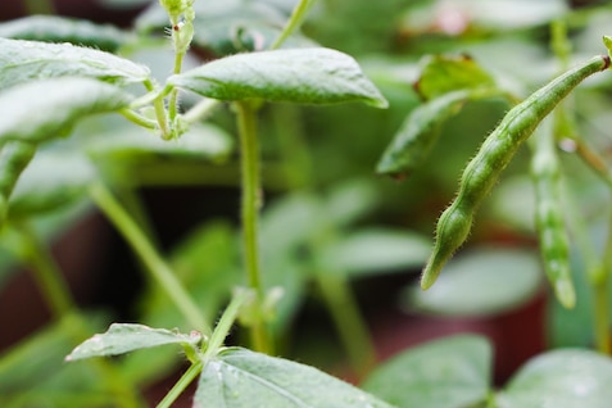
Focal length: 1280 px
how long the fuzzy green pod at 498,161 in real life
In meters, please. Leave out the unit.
0.047
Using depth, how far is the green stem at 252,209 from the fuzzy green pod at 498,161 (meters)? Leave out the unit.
0.068
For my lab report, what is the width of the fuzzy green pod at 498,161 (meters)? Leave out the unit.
0.005
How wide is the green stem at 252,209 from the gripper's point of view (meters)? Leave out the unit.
0.004
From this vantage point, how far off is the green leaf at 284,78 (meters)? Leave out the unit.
0.208
